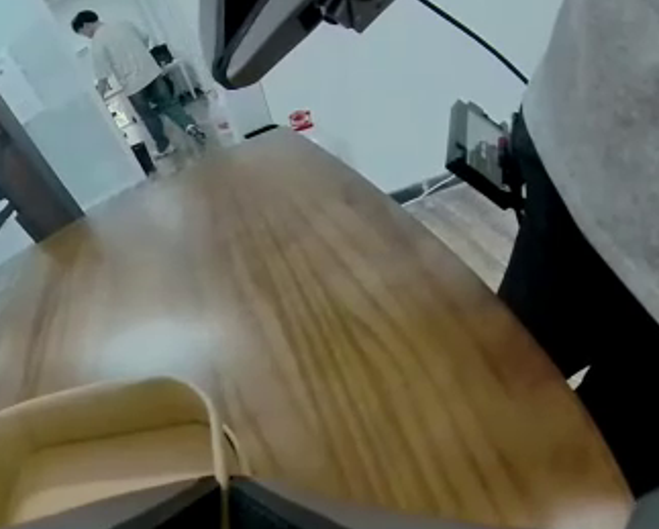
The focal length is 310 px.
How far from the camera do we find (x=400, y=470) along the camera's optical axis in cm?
17.4

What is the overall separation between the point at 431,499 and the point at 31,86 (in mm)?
3717

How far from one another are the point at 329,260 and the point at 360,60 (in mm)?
2103

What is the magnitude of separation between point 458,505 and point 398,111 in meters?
2.452

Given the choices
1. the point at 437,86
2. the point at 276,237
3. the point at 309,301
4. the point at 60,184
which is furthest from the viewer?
the point at 437,86

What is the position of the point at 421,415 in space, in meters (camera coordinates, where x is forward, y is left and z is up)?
(0.202, -0.067, -0.099)

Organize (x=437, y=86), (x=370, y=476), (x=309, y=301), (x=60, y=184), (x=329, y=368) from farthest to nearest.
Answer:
(x=437, y=86) > (x=60, y=184) > (x=309, y=301) > (x=329, y=368) > (x=370, y=476)

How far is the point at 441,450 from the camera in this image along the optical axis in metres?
0.183

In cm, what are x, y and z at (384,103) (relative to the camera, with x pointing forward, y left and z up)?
(216.8, -42.0, 110.9)

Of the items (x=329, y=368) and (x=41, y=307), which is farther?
(x=41, y=307)

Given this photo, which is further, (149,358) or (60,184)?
(60,184)

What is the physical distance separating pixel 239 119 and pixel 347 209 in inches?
94.49

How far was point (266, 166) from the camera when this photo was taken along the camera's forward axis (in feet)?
1.695

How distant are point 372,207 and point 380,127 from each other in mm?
2098

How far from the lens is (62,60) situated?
1.946 m

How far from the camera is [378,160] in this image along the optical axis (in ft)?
7.843

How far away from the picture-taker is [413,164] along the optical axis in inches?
99.40

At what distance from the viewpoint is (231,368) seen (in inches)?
9.39

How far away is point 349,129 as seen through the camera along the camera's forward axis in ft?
7.177

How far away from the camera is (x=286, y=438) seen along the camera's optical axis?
0.634ft

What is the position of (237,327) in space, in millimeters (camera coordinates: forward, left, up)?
(270, 82, -57)

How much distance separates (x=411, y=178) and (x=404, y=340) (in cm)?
252.6

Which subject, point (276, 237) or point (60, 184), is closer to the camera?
point (276, 237)
